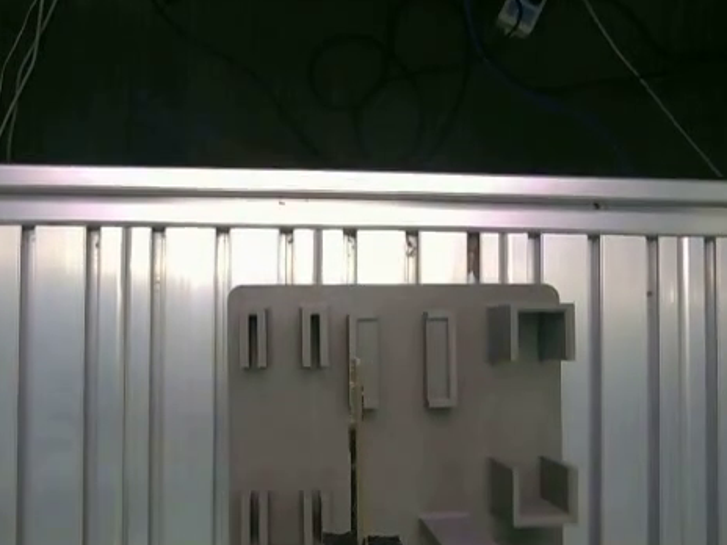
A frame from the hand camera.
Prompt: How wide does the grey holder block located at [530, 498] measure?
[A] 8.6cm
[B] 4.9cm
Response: [B] 4.9cm

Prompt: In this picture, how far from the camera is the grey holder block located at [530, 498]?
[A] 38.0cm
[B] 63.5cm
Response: [A] 38.0cm

